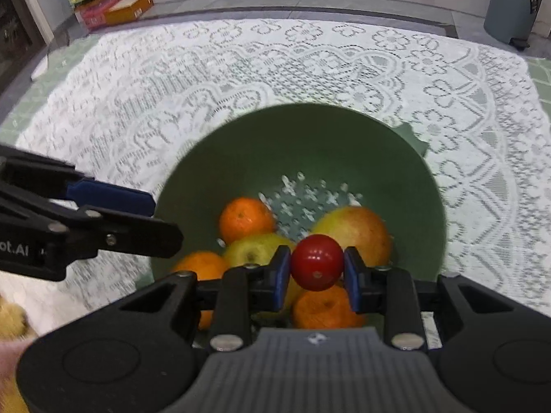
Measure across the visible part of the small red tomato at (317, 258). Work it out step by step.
Physical size ≈ 2.7 cm
Endpoints: (317, 234), (317, 291)
Apparent size = 291 - 234 = 57 px
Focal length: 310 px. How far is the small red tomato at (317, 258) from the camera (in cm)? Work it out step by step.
Depth = focal length * physical size / apparent size = 310 * 2.7 / 57 = 14.7 cm
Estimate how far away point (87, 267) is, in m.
0.253
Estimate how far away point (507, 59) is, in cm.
42.2
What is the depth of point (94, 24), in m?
1.610
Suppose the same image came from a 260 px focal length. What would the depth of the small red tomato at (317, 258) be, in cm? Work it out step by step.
Depth = focal length * physical size / apparent size = 260 * 2.7 / 57 = 12.3 cm
